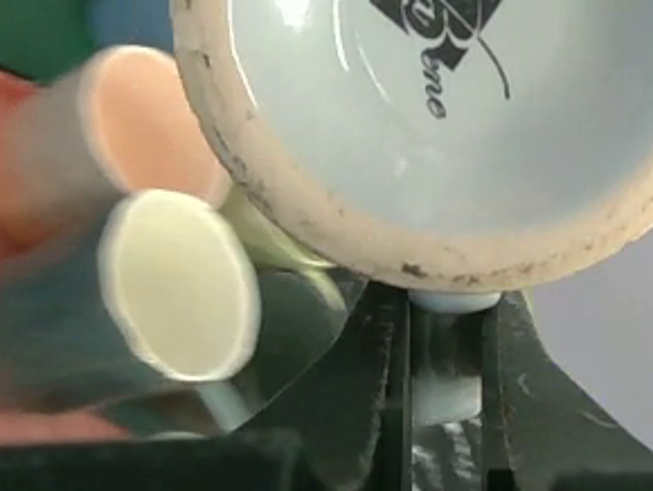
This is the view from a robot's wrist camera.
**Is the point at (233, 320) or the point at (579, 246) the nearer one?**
The point at (579, 246).

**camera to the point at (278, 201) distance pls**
Approx. 0.099 m.

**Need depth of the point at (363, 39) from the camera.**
Approx. 0.099 m.

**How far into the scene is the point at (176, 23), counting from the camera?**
Approx. 0.097 m.

